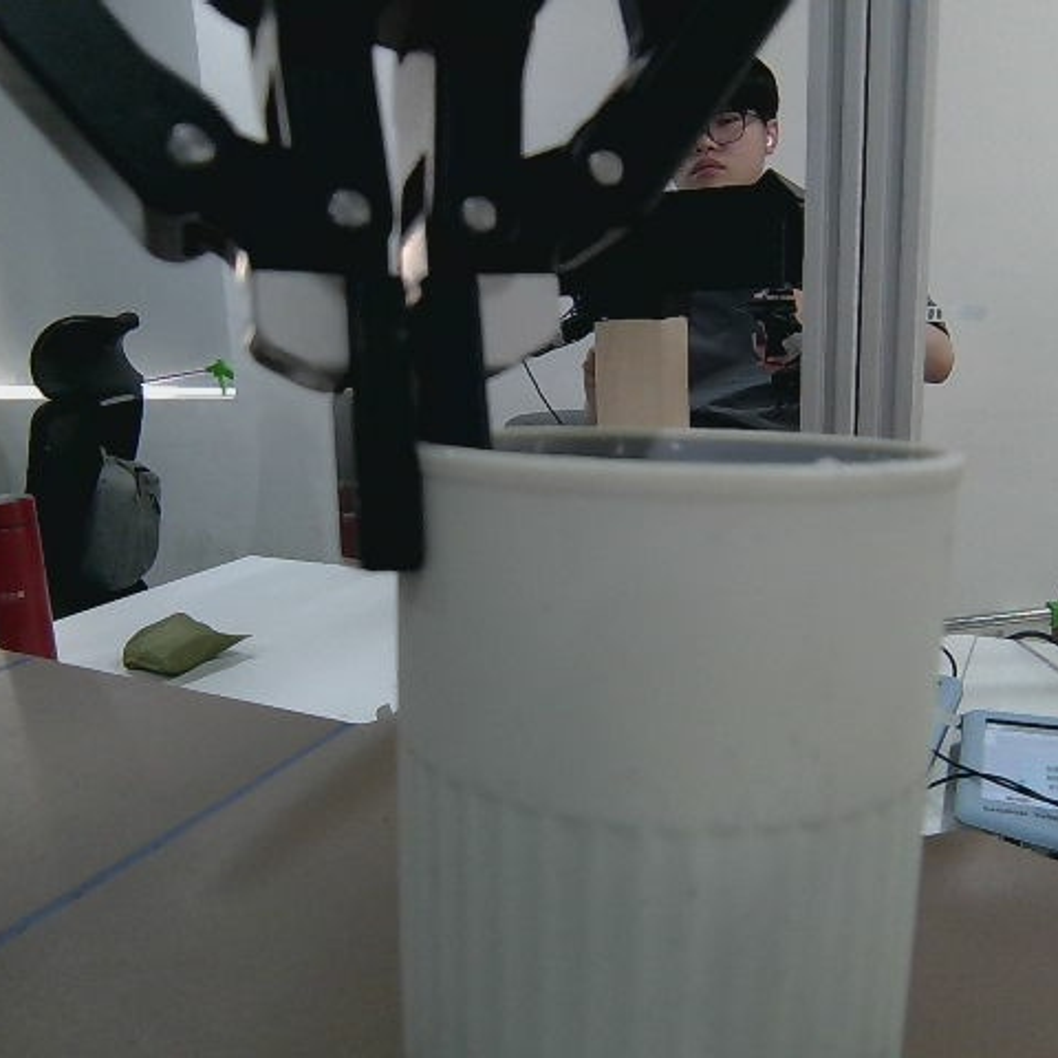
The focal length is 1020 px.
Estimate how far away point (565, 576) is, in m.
0.116
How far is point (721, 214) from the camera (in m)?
1.196
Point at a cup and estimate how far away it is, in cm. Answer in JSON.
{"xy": [673, 633], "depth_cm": 11.4}
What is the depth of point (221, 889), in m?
0.602
